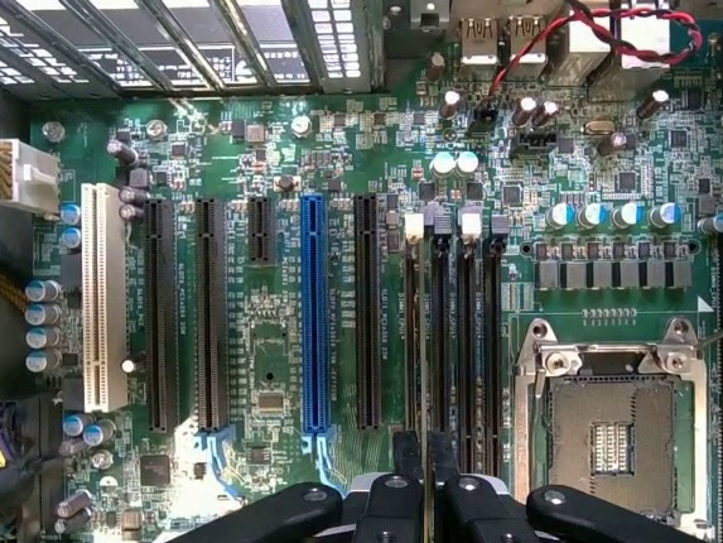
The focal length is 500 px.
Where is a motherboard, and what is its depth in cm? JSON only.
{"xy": [300, 278], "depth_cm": 19.3}
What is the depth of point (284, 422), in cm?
20.0
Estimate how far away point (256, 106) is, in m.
0.199
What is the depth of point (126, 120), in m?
0.200
